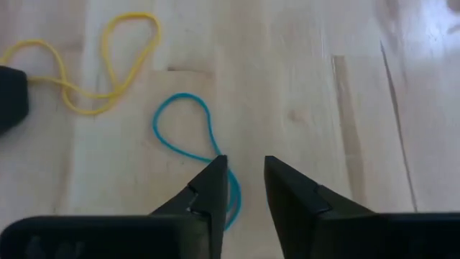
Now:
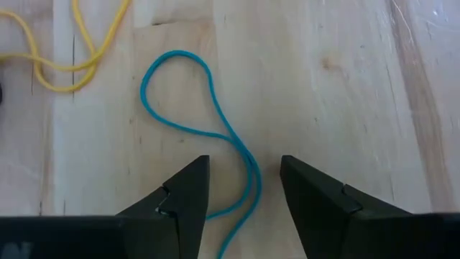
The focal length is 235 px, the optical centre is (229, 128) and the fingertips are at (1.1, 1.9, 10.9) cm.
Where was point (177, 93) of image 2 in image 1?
[182, 125]
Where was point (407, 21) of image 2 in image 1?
[347, 94]
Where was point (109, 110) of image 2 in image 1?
[124, 133]
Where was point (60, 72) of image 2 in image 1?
[84, 97]
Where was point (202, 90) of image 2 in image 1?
[201, 126]
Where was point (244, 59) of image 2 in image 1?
[235, 105]
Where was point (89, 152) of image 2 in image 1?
[104, 165]
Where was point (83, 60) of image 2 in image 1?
[106, 91]
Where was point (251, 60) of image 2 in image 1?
[240, 107]
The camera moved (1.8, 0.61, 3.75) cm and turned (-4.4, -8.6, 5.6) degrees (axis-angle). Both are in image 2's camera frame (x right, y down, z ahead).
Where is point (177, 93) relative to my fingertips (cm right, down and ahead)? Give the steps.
Match in image 1: (182, 125)
Lens distortion: small
With the camera's turn undone = (182, 125) rotated by (4.4, 8.6, -5.6) degrees = (217, 110)
Parallax in x = 217 - 177 = 40 px
Pixels from centre = 217 - 229 = -12 px
Depth = (focal length * move right - pixels from centre * move ahead) / parallax = (235 * 1.8 - (-12) * 3.75) / 40 = (423 - (-45)) / 40 = 468 / 40 = 11.7 cm
Right of the camera = (x - centre x) * depth / focal length = (177 - 229) * 11.7 / 235 = -2.6 cm
Down from the camera = (y - centre y) * depth / focal length = (93 - 128) * 11.7 / 235 = -1.7 cm
Offset = (right, down, depth) - fingertips = (-2.6, -1.7, 11.7) - (1.1, 1.9, 10.9) = (-3.7, -3.6, 0.8) cm
Between the fingers? no
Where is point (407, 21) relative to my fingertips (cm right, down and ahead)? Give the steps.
Match in image 1: (347, 94)
Lens distortion: small
With the camera's turn undone = (347, 94) rotated by (4.4, 8.6, -5.6) degrees = (392, 57)
Parallax in y = 57 - 21 = 36 px
Pixels from centre = 57 - 128 = -71 px
Depth = (focal length * move down - pixels from centre * move ahead) / parallax = (235 * 0.61 - (-71) * 3.75) / 36 = (143.35 - (-266.25)) / 36 = 409.6 / 36 = 11.4 cm
Right of the camera ≈ 8.8 cm
Down from the camera ≈ -5.3 cm
Offset = (right, down, depth) - fingertips = (8.8, -5.3, 11.4) - (1.1, 1.9, 10.9) = (7.7, -7.2, 0.5) cm
Between the fingers? no
